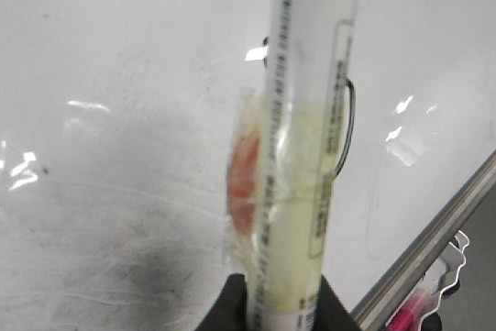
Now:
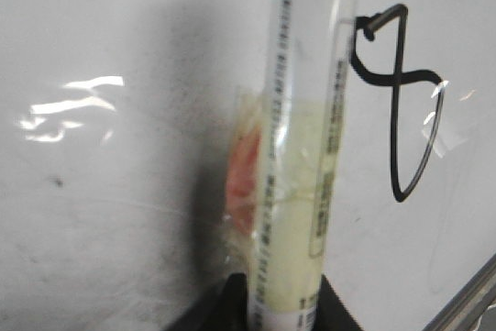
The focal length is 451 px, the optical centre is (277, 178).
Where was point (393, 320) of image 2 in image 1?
[339, 282]
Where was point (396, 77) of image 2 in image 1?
hidden
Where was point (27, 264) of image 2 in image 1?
[28, 232]
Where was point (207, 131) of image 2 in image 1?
[157, 129]
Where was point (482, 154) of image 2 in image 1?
[398, 140]
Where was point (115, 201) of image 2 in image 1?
[91, 183]
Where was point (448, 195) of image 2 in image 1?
[372, 175]
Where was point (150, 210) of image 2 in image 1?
[118, 190]
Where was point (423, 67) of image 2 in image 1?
hidden
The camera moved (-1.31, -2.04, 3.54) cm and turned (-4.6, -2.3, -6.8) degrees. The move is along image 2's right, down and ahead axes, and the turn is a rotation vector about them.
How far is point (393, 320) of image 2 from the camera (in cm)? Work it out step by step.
In image 1: (339, 282)
Lens distortion: small
Corrected for the turn = (339, 282) rotated by (4.6, 2.3, 6.8) degrees = (346, 253)
Disparity in y = 253 − 320 = -67 px
Pixels from centre = 253 − 178 = 75 px
Depth = (focal length × move down − pixels from centre × move ahead) ÷ disparity = (451 × (-2.04) − 75 × 3.54) ÷ (-67) = (-920.04 − 265.5) ÷ (-67) = -1185.54 ÷ (-67) = 17.7 cm
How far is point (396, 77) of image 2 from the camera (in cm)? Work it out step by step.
In image 1: hidden, so can't triangulate
Depth ≈ 15.1 cm
